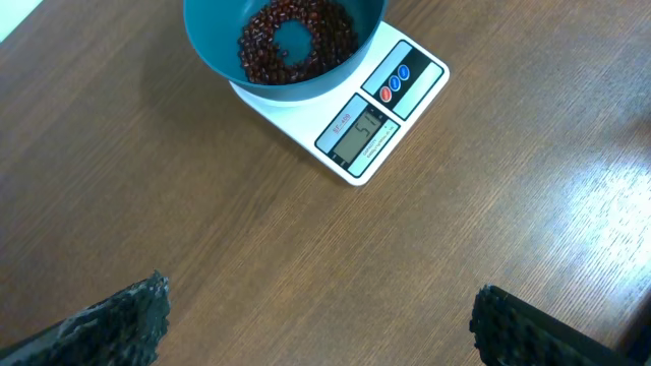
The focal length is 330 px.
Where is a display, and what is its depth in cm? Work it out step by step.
Pixel: (367, 125)
Endpoints: (340, 157), (374, 116)
Span in the image = sqrt((374 - 340)^2 + (157 - 116)^2) = 53 px
True span ≈ 5.3 cm
Depth = focal length * true span / span in the image = 330 * 5.3 / 53 = 33.0 cm
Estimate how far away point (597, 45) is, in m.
0.329
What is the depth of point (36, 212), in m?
0.366
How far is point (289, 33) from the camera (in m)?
0.326
